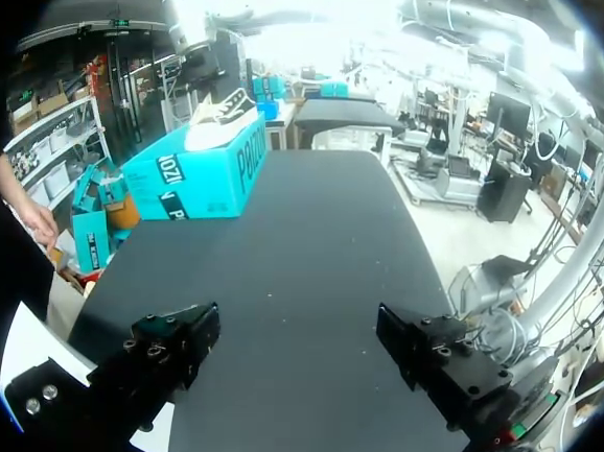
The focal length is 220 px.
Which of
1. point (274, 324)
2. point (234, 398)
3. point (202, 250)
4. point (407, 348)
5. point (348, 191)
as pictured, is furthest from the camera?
point (348, 191)

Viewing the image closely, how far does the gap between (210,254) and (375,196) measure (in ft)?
1.268

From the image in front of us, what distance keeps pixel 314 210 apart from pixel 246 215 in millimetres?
143

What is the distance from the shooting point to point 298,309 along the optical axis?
0.292 meters

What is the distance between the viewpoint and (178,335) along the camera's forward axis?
0.212 feet

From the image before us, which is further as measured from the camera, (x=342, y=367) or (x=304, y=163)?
(x=304, y=163)

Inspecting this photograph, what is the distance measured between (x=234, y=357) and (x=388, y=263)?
0.907 feet

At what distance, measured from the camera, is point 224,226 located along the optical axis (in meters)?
0.429

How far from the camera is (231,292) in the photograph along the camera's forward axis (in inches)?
12.26

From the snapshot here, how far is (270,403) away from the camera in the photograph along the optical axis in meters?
0.190

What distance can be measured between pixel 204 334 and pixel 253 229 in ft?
1.140

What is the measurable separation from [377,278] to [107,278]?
0.510 metres

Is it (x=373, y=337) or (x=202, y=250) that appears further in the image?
(x=202, y=250)

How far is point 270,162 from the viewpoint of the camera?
65.2 cm

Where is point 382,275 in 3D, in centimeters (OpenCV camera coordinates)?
(13.0, 7.9, 33.3)

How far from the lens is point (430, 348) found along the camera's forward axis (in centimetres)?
5.8

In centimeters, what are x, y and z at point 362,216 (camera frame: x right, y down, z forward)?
(12.5, -1.9, 44.8)

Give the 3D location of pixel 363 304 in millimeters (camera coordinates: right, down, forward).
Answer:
(88, 112, 295)

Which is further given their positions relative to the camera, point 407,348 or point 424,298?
point 424,298

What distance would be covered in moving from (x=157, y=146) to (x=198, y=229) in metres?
0.289

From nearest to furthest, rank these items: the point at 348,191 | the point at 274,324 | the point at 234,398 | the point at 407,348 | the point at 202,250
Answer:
the point at 407,348, the point at 234,398, the point at 274,324, the point at 202,250, the point at 348,191

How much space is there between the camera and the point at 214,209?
0.432 m

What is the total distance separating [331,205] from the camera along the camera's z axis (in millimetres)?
478
